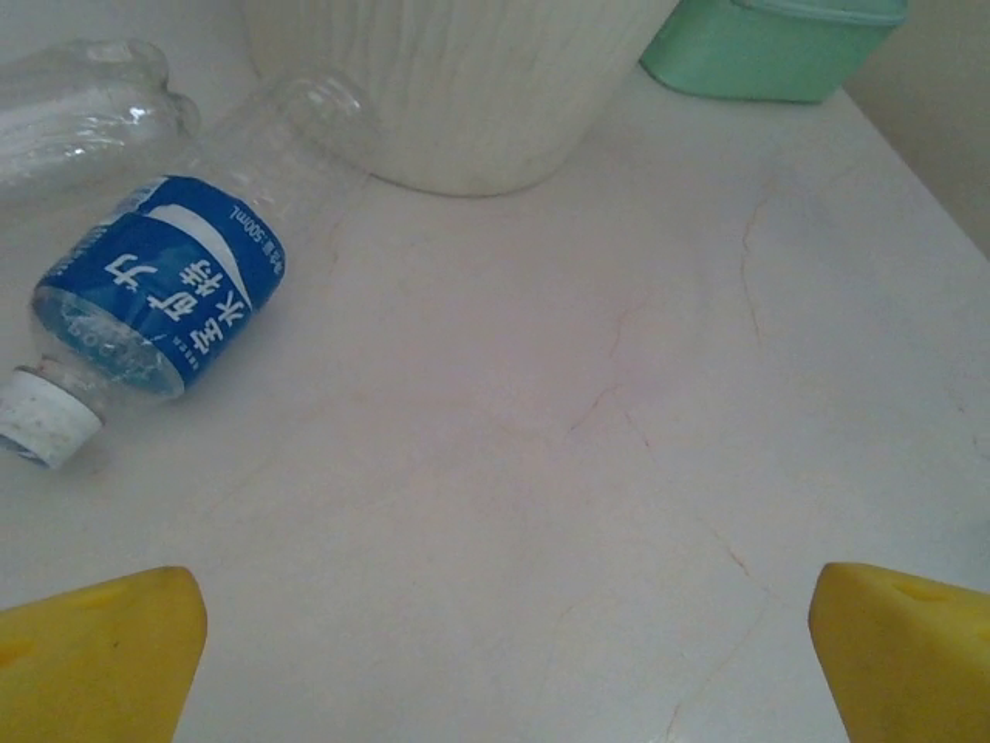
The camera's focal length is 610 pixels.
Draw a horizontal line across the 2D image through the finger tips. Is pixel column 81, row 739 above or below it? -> Pixel column 81, row 739 appears below the finger tips in the 2D image.
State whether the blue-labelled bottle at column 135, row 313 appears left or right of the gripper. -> Left, as far as I can tell.
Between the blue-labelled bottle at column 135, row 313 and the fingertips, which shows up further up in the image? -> In the image, the blue-labelled bottle at column 135, row 313 appears further up.
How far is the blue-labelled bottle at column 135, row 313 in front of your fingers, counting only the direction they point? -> Still 12 cm.
